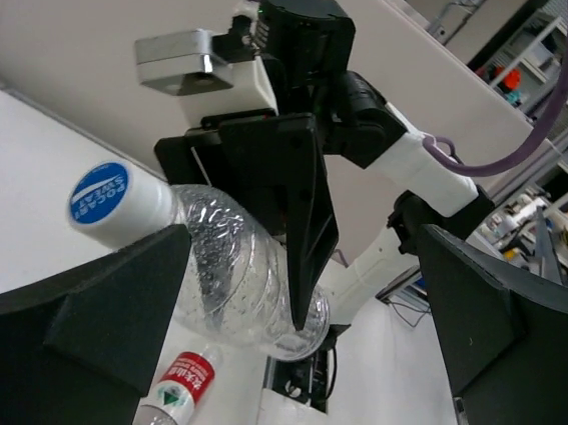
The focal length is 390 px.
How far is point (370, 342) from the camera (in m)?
0.89
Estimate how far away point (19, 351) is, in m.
0.06
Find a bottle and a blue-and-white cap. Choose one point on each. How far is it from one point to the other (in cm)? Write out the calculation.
Bottle: pixel (170, 404), depth: about 48.3 cm
Blue-and-white cap: pixel (118, 204), depth: about 13.7 cm
Gap across the image: about 28.7 cm
Depth gap = 48.3 - 13.7 = 34.6 cm
Straight-line distance = sqrt(gap across the image^2 + depth gap^2) = sqrt(28.7^2 + 34.6^2) = 45.0 cm
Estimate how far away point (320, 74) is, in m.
0.30
